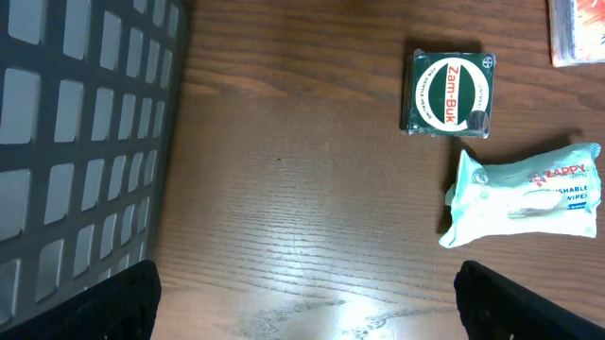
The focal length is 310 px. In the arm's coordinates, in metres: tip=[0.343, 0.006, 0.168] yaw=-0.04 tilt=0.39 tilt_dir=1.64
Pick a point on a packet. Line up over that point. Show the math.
Packet: at (534, 195)
Spot straight below the gripper: (312, 194)
Gap right in the image: about 0.165 m
Gap up in the image: about 0.008 m
Image right, in the arm's axes = (cos(yaw), sin(yaw)) = (cos(-0.04), sin(-0.04)) = (0.999, -0.040)
Image up, in the arm's axes = (-sin(yaw), cos(yaw)) = (0.040, 0.999)
Move = gap right * image right + gap up * image up = 0.165 * (0.999, -0.040) + 0.008 * (0.040, 0.999) = (0.165, 0.001) m
New position = tip + move = (0.343, 0.006) + (0.165, 0.001) = (0.508, 0.007) m
Length of the move = sqrt(0.165^2 + 0.001^2) = 0.165 m
Lined up already (within 0.02 m)? 0.165 >= 0.02, so no
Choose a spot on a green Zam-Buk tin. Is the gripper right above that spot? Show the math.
Green Zam-Buk tin: at (448, 81)
Spot straight below the gripper: (312, 194)
Gap right in the image: about 0.102 m
Gap up in the image: about 0.092 m
Image right, in the arm's axes = (cos(yaw), sin(yaw)) = (cos(-0.04), sin(-0.04)) = (0.999, -0.040)
Image up, in the arm's axes = (-sin(yaw), cos(yaw)) = (0.040, 0.999)
Move = gap right * image right + gap up * image up = 0.102 * (0.999, -0.040) + 0.092 * (0.040, 0.999) = (0.106, 0.088) m
New position = tip + move = (0.343, 0.006) + (0.106, 0.088) = (0.449, 0.094) m
Length of the move = sqrt(0.106^2 + 0.088^2) = 0.138 m
Lined up (within 0.02 m)? 0.138 >= 0.02, so no
